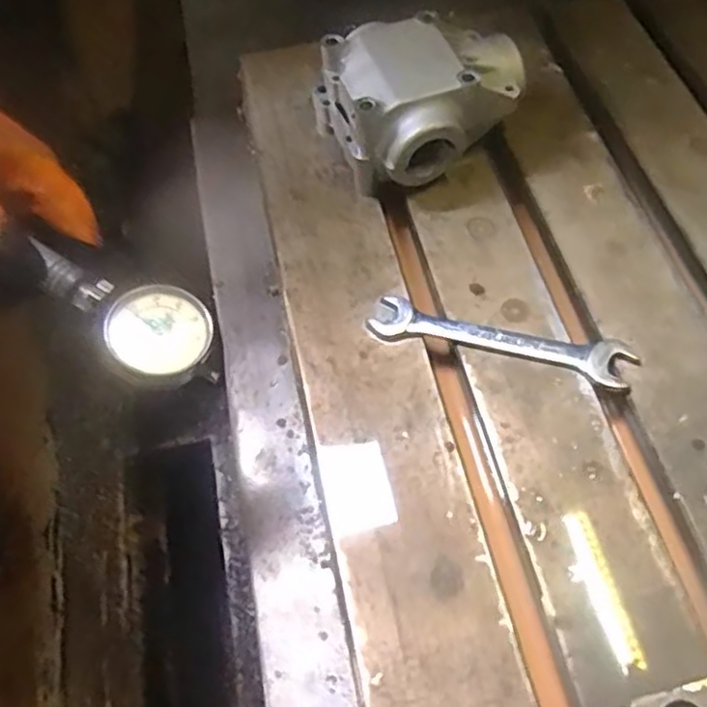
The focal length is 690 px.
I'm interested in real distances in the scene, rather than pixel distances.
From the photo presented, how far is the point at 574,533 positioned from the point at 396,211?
287 millimetres

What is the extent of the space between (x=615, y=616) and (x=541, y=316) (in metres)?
0.20

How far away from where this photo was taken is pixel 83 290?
38.5 centimetres

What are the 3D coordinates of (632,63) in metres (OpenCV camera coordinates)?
(0.261, -0.272, 0.614)

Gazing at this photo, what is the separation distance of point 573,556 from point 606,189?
29.3 centimetres

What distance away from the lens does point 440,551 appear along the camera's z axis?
411 mm

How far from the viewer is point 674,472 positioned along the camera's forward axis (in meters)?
0.42

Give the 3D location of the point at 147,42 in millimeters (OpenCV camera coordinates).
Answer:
(-413, -625, 1369)

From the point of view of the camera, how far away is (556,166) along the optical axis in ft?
1.81

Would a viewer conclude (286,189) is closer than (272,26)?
Yes

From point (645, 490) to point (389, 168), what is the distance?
0.29m

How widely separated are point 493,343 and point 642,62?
0.35 m

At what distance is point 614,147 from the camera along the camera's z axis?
56.4cm

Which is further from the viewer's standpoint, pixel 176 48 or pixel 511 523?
pixel 176 48

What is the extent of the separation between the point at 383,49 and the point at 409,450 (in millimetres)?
307

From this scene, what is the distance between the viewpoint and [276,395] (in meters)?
0.56

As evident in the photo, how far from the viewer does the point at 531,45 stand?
2.066ft

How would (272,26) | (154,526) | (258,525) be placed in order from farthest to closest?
(154,526), (272,26), (258,525)

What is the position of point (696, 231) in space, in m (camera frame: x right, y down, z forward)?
(0.264, -0.094, 0.510)

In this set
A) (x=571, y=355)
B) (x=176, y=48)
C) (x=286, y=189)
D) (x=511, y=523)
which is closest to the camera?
(x=511, y=523)

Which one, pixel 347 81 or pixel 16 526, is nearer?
pixel 347 81

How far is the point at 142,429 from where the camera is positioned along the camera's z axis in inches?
39.78

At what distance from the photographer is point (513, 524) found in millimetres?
415
